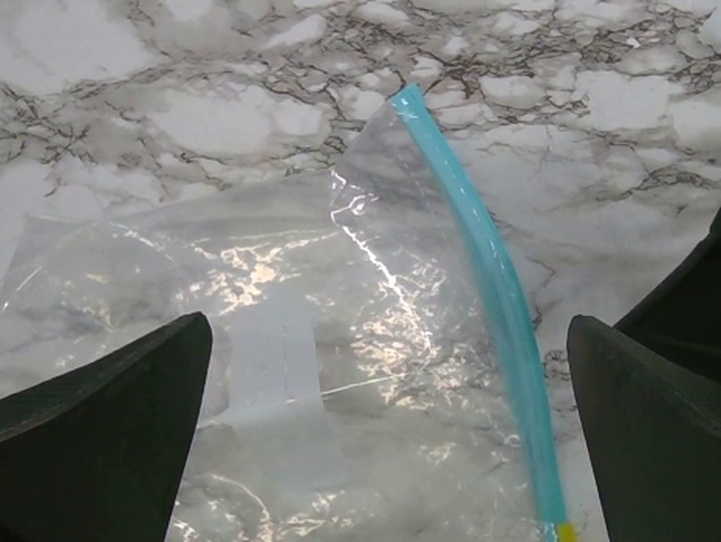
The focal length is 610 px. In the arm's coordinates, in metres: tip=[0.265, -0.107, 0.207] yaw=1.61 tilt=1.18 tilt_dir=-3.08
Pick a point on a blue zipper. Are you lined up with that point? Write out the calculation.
Blue zipper: at (508, 315)
Where the gripper would land, going straight down: (422, 392)
Offset right in the picture ≈ 0.043 m
Offset up in the picture ≈ 0.030 m
Picture right, in the arm's axes = (cos(yaw), sin(yaw)) = (cos(1.61), sin(1.61)) = (-0.039, 0.999)
Picture up, in the arm's axes = (-sin(yaw), cos(yaw)) = (-0.999, -0.039)
Move = offset right * picture right + offset up * picture up = 0.043 * (-0.039, 0.999) + 0.030 * (-0.999, -0.039) = (-0.032, 0.042) m
Goal = tip + move = (0.265, -0.107) + (-0.032, 0.042) = (0.233, -0.065) m
Length of the move = sqrt((-0.032)^2 + 0.042^2) = 0.053 m
Lined up (within 0.02 m)? 0.053 >= 0.02, so no
